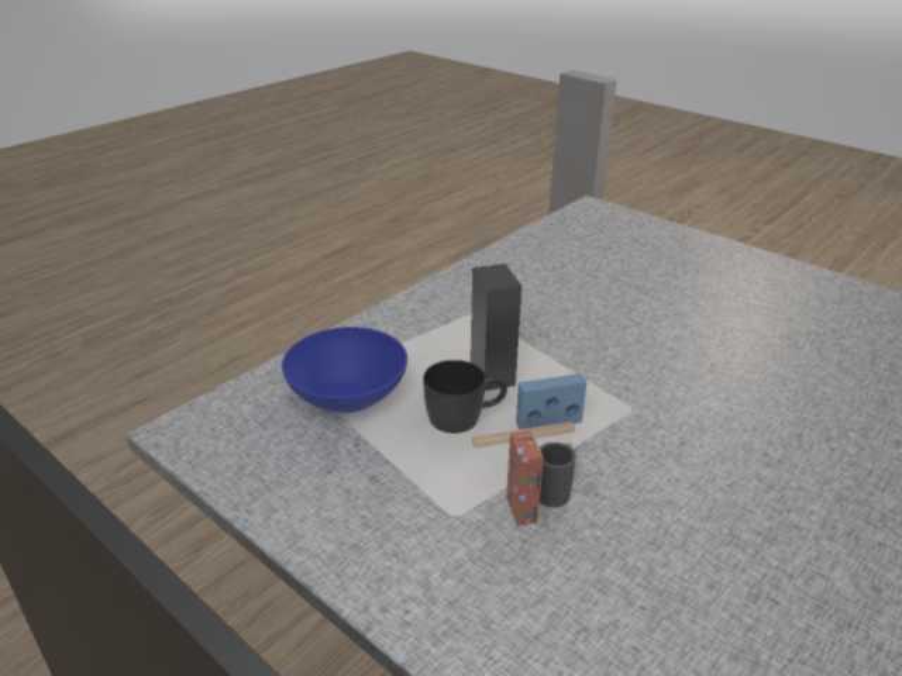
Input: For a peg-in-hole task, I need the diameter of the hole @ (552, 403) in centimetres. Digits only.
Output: 2.0
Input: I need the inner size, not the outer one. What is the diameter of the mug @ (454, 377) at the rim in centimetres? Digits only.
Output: 8.1
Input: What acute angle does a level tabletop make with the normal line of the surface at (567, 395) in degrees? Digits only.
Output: 0
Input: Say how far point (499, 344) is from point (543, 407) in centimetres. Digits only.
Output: 11.5
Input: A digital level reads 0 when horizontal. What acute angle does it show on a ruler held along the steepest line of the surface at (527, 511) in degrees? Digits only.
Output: 90
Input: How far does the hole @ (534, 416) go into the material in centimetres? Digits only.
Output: 1.4
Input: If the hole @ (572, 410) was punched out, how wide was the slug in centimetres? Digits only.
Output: 2.1
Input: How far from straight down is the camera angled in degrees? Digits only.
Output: 57
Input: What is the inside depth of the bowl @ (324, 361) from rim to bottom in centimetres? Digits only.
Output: 6.4
